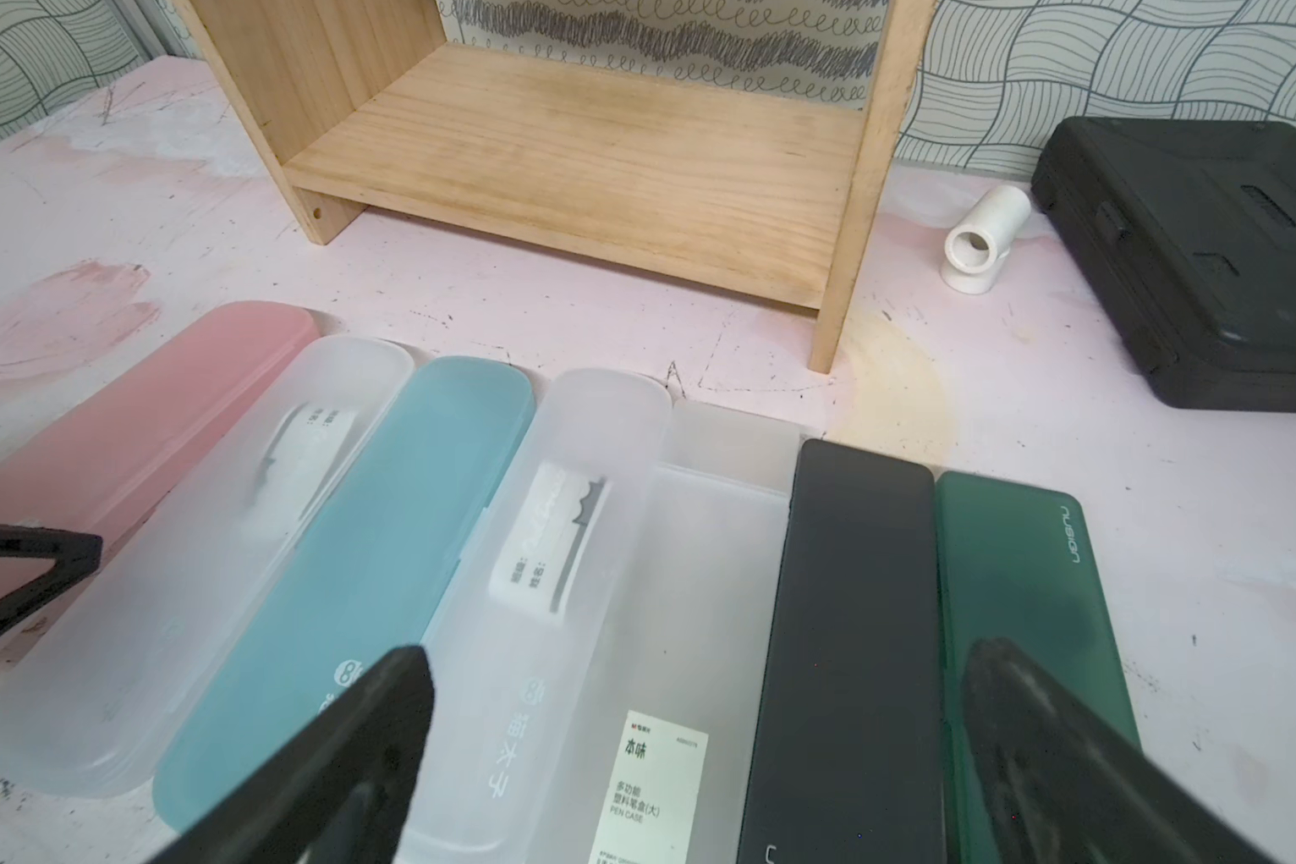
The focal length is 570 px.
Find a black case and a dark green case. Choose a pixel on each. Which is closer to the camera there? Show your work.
Black case: pixel (843, 796), depth ≈ 20.6 cm
Dark green case: pixel (1018, 571), depth ≈ 25.9 cm
Depths: 20.6 < 25.9
Closer: black case
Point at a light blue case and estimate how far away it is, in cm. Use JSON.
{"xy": [353, 599], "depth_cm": 25.8}
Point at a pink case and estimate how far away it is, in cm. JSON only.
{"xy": [93, 472], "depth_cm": 30.6}
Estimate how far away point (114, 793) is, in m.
0.225
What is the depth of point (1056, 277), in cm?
42.7
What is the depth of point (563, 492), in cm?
29.1
